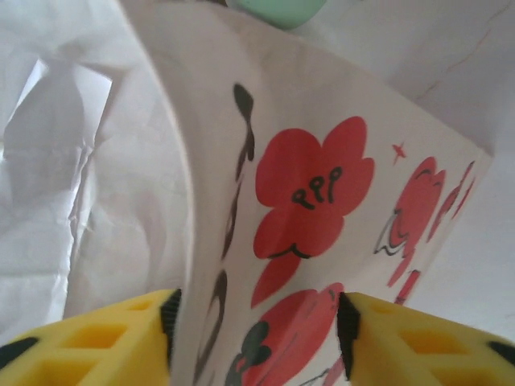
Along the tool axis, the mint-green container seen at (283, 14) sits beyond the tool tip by 29.4 centimeters.
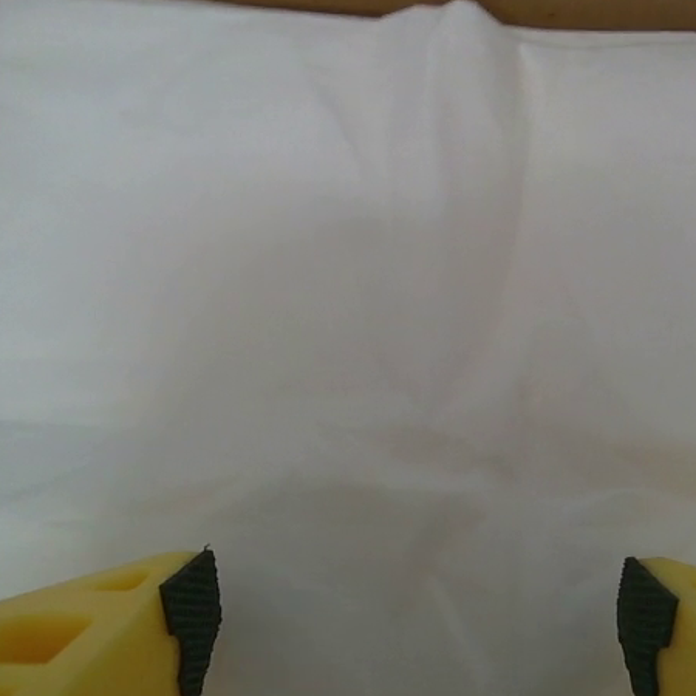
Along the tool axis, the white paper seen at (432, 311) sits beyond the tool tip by 3.2 centimeters.
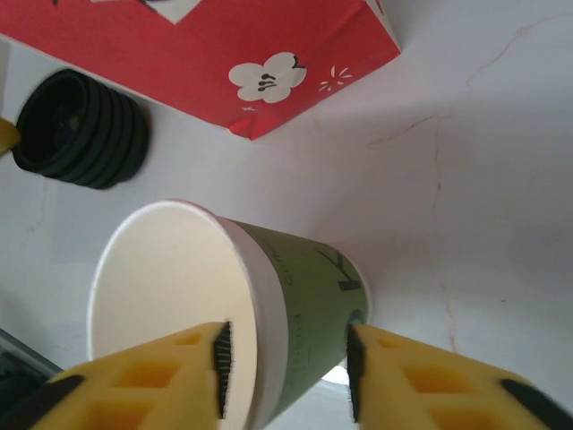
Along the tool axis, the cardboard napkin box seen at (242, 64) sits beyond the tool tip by 9.7 centimeters.
